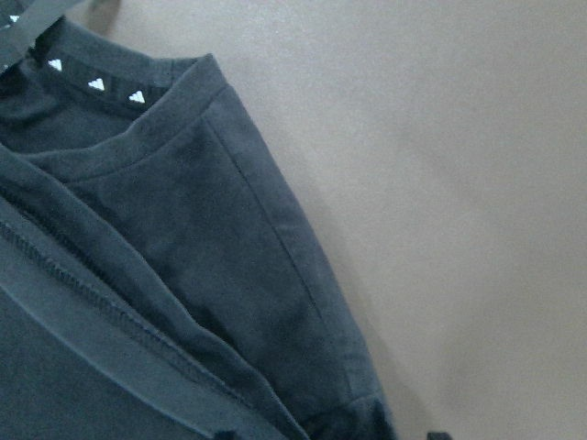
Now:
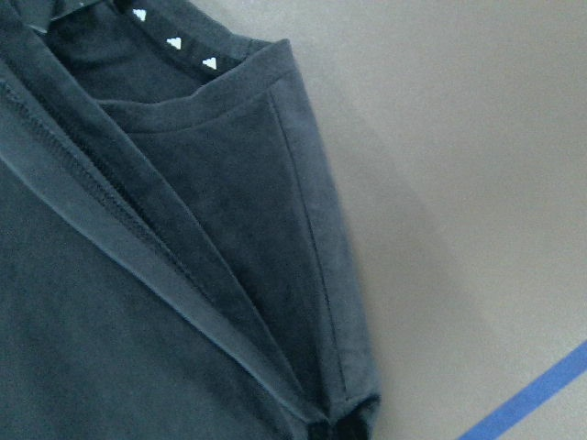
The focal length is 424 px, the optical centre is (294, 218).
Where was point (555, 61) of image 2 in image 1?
out of view
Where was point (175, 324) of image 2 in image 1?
out of view
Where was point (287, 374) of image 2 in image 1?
out of view
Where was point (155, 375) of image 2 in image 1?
out of view
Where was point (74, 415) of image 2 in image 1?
out of view
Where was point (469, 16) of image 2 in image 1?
out of view
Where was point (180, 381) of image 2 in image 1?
out of view
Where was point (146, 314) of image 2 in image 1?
out of view
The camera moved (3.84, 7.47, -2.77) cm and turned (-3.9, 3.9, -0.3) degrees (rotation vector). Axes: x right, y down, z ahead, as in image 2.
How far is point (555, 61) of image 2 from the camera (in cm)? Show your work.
In image 1: out of view, so can't triangulate
Depth ≈ 18.9 cm
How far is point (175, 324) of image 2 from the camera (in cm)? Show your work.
In image 1: out of view, so can't triangulate
Depth ≈ 18.2 cm
